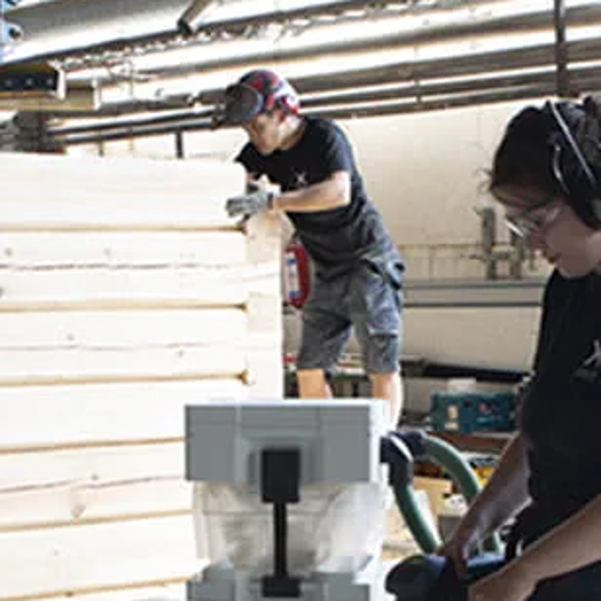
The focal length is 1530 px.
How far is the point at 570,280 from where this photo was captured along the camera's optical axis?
2.55 meters

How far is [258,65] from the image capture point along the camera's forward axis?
10.4m

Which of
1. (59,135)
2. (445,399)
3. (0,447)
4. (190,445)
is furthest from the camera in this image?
(59,135)

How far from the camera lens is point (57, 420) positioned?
17.9ft

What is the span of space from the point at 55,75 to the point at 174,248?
2.51ft

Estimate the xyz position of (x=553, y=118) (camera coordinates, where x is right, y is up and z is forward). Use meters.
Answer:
(0.39, 0.28, 2.37)

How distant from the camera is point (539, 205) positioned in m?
2.38

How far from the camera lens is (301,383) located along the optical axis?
628 cm

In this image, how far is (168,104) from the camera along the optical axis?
1110 cm

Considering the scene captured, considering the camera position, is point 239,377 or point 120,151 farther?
point 120,151

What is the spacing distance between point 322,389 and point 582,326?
3887 mm

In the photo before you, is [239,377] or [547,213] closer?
[547,213]

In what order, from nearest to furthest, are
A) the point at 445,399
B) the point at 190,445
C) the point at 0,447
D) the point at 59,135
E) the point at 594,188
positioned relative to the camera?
1. the point at 594,188
2. the point at 190,445
3. the point at 0,447
4. the point at 445,399
5. the point at 59,135

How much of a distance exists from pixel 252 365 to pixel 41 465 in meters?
0.92

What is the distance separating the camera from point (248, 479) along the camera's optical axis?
125 inches

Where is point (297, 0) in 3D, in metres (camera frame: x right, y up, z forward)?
(-0.02, 2.11, 10.82)

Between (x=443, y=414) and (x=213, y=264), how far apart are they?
3560 millimetres

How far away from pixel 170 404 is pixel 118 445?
0.84 feet

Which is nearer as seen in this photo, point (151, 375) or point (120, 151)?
point (151, 375)

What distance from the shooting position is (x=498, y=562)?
100 inches

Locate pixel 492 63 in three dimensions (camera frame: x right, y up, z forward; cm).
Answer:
(112, 139, 901)

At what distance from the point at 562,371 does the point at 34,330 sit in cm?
326

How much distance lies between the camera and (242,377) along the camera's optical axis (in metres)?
5.86
